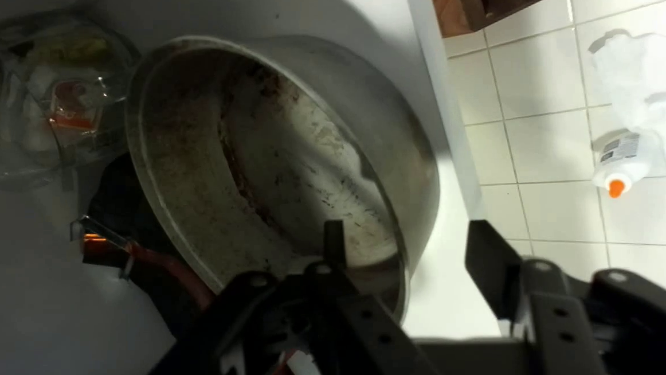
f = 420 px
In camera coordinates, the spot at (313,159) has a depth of 22.6 centimeters.
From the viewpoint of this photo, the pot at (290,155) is 23.5 centimeters away.
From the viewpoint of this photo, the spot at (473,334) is 22.4 centimeters away.
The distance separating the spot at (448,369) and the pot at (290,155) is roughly 16.5 centimeters.
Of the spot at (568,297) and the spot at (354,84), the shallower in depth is the spot at (568,297).
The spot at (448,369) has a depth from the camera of 8.7 centimeters.
